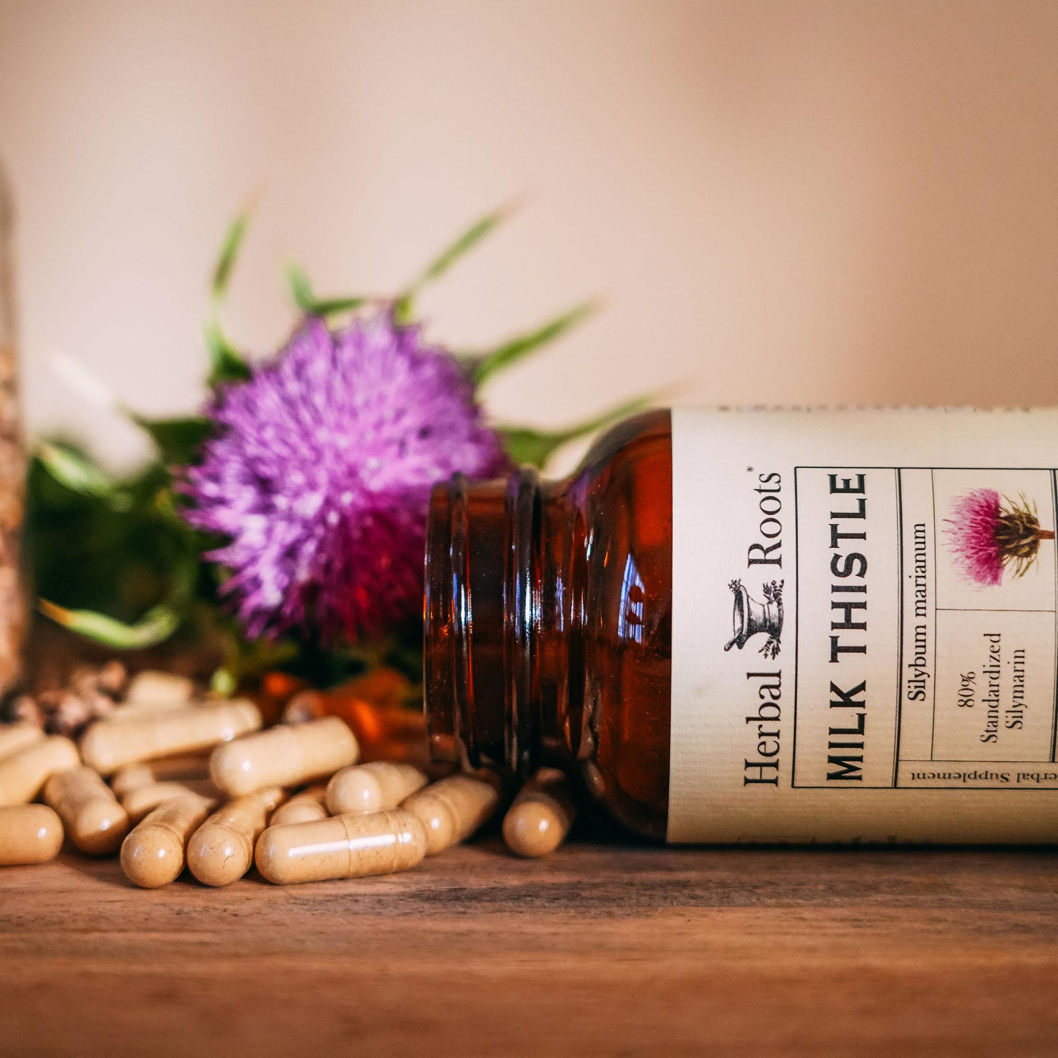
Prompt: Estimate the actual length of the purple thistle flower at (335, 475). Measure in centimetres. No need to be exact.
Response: 5 cm.

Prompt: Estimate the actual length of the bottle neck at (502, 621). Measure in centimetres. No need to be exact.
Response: 4 cm.

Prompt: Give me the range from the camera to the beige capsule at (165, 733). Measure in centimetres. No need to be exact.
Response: 20 cm.

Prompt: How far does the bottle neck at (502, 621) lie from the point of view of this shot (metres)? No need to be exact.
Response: 0.18 m.

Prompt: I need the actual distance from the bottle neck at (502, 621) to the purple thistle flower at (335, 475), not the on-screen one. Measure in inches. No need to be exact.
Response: 2 in.

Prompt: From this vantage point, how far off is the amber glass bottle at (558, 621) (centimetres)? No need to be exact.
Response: 18 cm.

